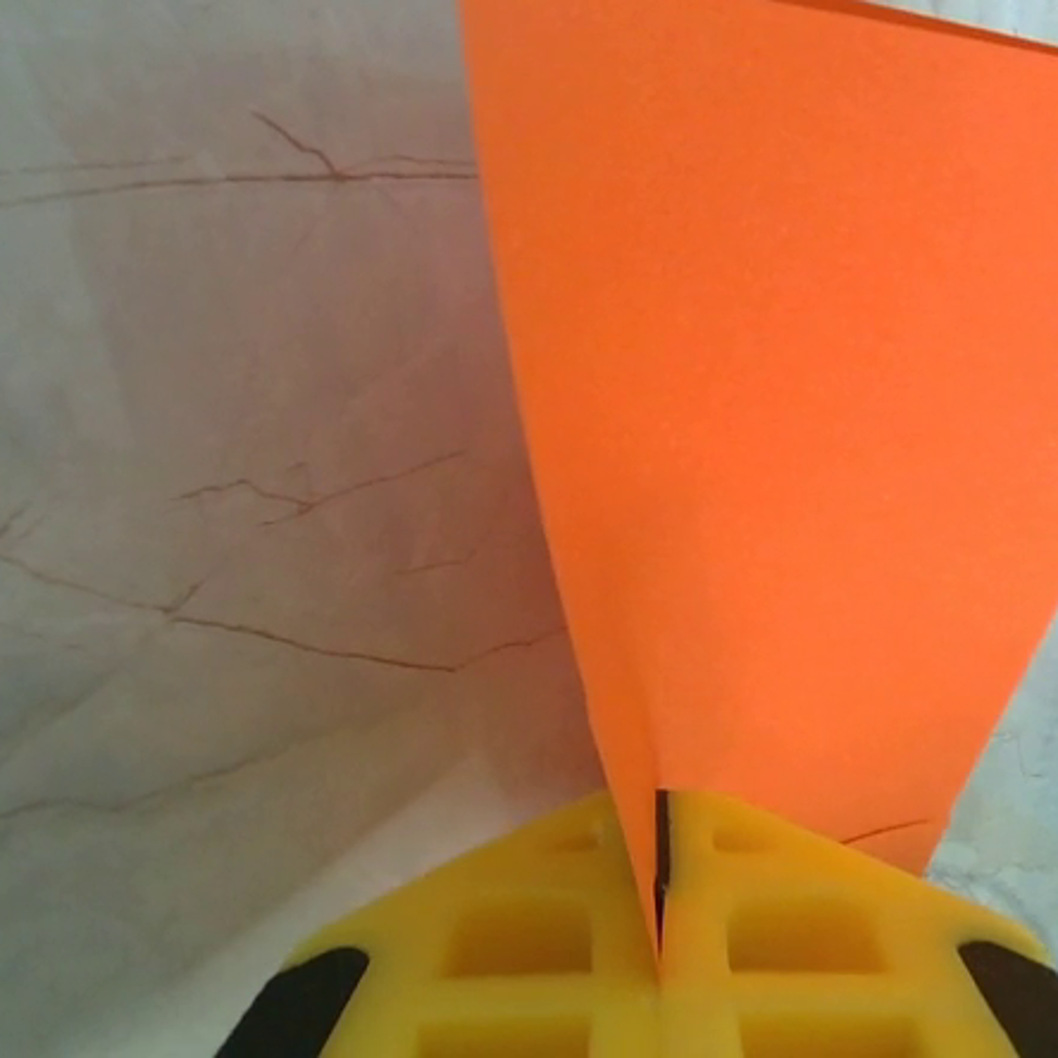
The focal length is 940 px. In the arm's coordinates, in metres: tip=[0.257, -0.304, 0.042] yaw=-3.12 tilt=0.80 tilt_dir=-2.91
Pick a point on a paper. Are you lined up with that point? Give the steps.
Paper: pixel (856, 439)
Where the gripper would land, going straight down: (510, 747)
Gap right in the image ≈ 0.022 m
Gap up in the image ≈ 0.039 m
Image right, in the arm's axes = (cos(yaw), sin(yaw)) = (cos(-3.12), sin(-3.12)) = (-1.000, -0.022)
Image up, in the arm's axes = (-sin(yaw), cos(yaw)) = (0.022, -1.000)
Move = gap right × image right + gap up × image up = 0.022 × (-1.000, -0.022) + 0.039 × (0.022, -1.000) = (-0.021, -0.039) m
Target = tip + move = (0.257, -0.304) + (-0.021, -0.039) = (0.236, -0.343) m
Distance to move = √((-0.021)² + (-0.039)²) = 0.044 m
Lined up (within 0.02 m)? 0.044 ≥ 0.02, so no
